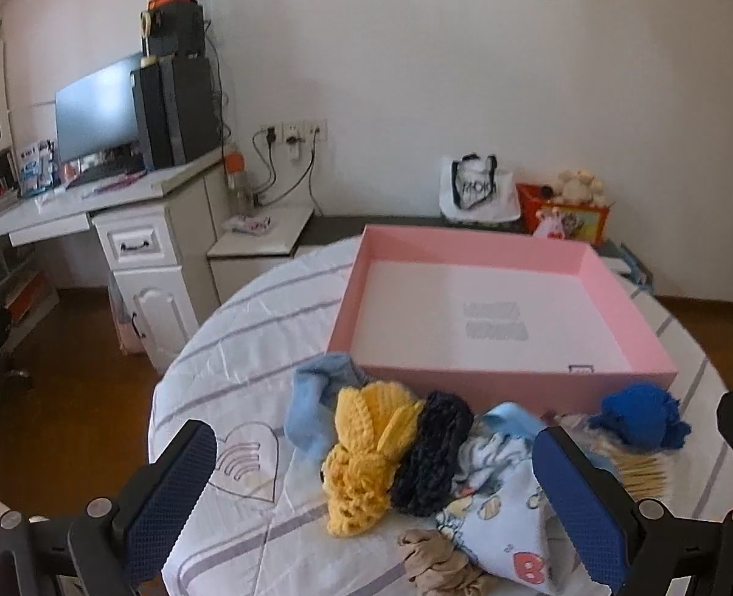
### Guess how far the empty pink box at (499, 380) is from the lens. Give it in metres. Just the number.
0.220

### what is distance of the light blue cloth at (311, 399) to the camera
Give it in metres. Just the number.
0.209

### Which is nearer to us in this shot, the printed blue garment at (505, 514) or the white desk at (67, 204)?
printed blue garment

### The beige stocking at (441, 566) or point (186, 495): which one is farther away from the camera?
beige stocking at (441, 566)

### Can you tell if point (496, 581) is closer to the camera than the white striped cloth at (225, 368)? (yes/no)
Yes

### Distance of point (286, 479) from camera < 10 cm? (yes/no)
No

